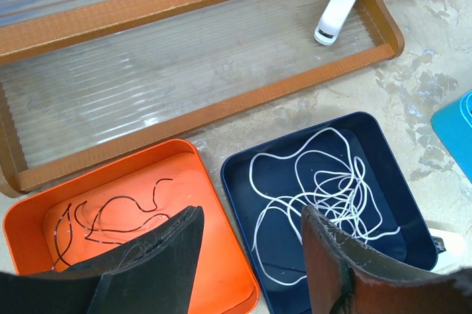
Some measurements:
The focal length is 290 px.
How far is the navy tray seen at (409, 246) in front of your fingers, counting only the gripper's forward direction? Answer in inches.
2.9 in
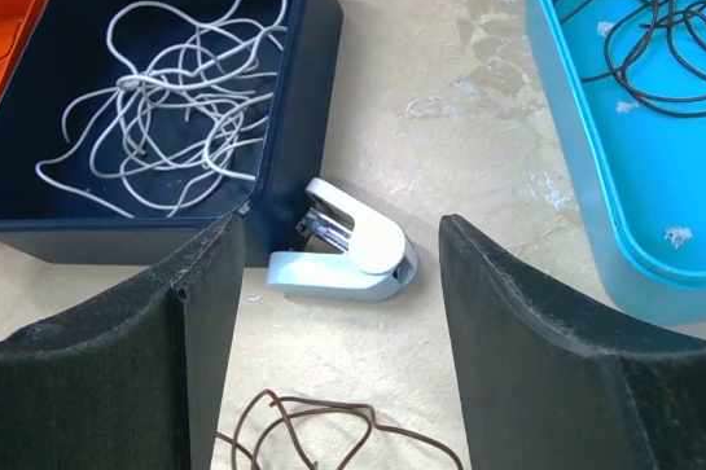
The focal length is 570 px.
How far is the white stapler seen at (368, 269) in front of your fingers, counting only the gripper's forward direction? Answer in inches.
1.4 in
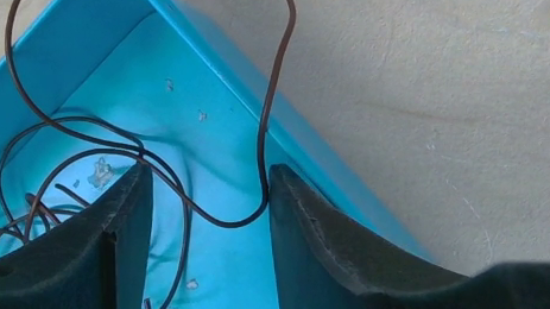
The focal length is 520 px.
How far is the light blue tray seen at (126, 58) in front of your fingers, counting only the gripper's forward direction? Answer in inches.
2.6 in
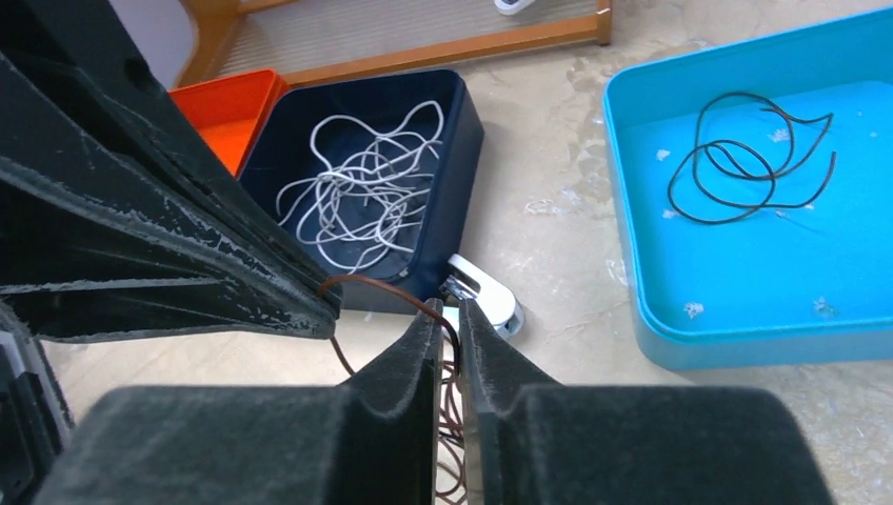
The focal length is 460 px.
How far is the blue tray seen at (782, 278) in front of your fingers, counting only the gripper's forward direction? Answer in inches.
2.9 in
